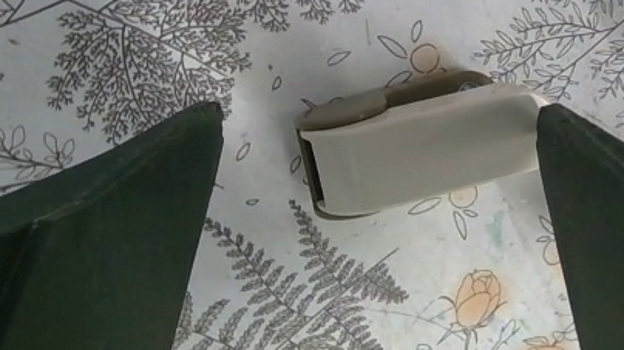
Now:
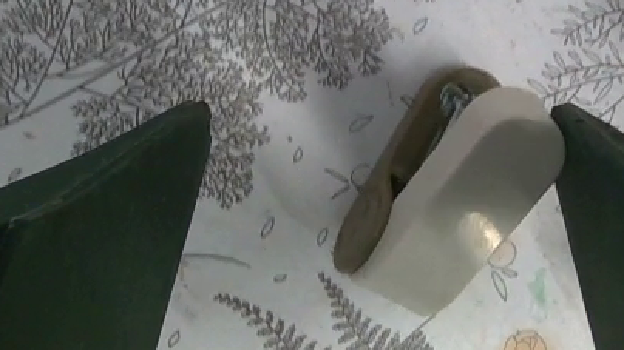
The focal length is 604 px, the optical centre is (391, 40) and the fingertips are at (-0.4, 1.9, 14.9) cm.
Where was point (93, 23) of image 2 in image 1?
out of view
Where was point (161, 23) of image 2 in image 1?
out of view
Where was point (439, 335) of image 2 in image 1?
[401, 268]
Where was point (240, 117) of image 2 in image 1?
[223, 42]
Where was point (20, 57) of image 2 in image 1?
out of view
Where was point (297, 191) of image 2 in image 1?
[273, 119]
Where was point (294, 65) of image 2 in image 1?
out of view
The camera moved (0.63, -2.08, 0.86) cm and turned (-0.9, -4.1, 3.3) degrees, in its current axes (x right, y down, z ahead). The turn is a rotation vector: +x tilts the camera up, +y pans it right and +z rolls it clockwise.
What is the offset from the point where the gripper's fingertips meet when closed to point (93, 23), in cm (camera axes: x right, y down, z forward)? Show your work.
Same point in image 1: out of view, so can't triangulate
Depth ≈ 15.3 cm
Right of the camera = (x − centre x) × depth / focal length = (93 − 391) × 15.3 / 604 = -7.5 cm
Down from the camera = (y − centre y) × depth / focal length = (23 − 40) × 15.3 / 604 = -0.4 cm
Offset = (right, down, depth) − fingertips = (-7.5, -0.4, 15.3) − (-0.4, 1.9, 14.9) = (-7.1, -2.3, 0.4) cm
If I closed now, would that point be between the fingertips? no
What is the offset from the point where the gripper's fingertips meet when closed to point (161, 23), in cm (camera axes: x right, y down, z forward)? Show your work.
Same point in image 1: out of view, so can't triangulate
Depth ≈ 15.7 cm
Right of the camera = (x − centre x) × depth / focal length = (161 − 391) × 15.7 / 604 = -6.0 cm
Down from the camera = (y − centre y) × depth / focal length = (23 − 40) × 15.7 / 604 = -0.4 cm
Offset = (right, down, depth) − fingertips = (-6.0, -0.4, 15.7) − (-0.4, 1.9, 14.9) = (-5.6, -2.3, 0.8) cm
If I closed now, would that point be between the fingertips? no
